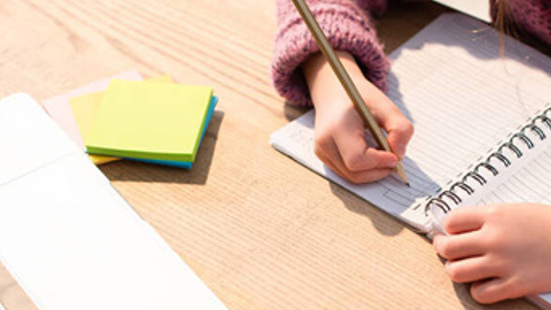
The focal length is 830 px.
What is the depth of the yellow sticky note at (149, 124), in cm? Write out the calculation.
Opposite edges: (94, 111), (206, 127)
Actual span ≈ 9.5 cm
Span in pixels = sqrt((206 - 94)^2 + (127 - 111)^2) = 113 px
Distance = focal length * actual span / span in pixels = 830 * 9.5 / 113 = 69.8 cm
